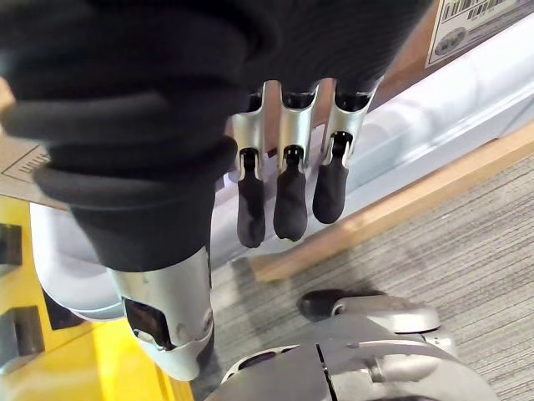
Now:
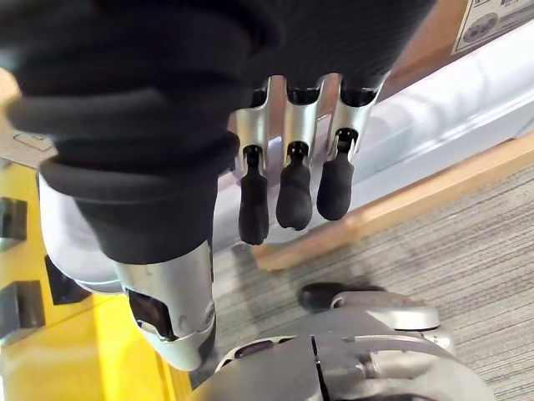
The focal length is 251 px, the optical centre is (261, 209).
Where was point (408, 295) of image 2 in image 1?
[407, 297]
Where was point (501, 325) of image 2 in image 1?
[502, 322]
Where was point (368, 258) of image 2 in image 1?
[366, 262]
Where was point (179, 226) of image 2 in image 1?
on the gripper
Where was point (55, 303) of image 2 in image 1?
[53, 328]
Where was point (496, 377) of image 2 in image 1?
[502, 374]
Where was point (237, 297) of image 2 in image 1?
[237, 310]
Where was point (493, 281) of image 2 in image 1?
[491, 279]
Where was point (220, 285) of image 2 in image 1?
[219, 299]
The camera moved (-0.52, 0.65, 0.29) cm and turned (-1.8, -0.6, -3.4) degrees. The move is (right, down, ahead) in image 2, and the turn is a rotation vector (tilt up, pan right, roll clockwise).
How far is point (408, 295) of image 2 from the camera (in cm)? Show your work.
In image 1: (407, 297)
Lens distortion: small
Corrected for the turn = (407, 297) rotated by (1.8, 0.6, 3.4) degrees = (404, 297)
Disparity in x = 404 - 408 = -4 px, too small to triangulate
Estimated depth ≈ 50.8 cm
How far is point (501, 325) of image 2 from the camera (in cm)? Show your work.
In image 1: (502, 322)
Lens distortion: small
Corrected for the turn = (502, 322) rotated by (1.8, 0.6, 3.4) degrees = (497, 328)
Disparity in x = 497 - 501 = -4 px, too small to triangulate
Estimated depth ≈ 45.3 cm
